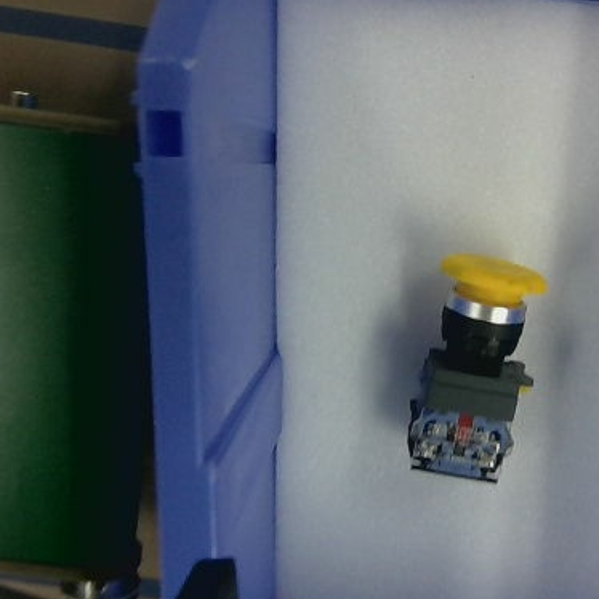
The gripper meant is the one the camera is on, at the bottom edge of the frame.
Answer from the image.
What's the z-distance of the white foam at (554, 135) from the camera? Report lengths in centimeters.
I'd say 27.7 centimeters.
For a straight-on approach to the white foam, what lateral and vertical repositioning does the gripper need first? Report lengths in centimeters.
Just 4.5 centimeters to the right and 10.6 centimeters up.
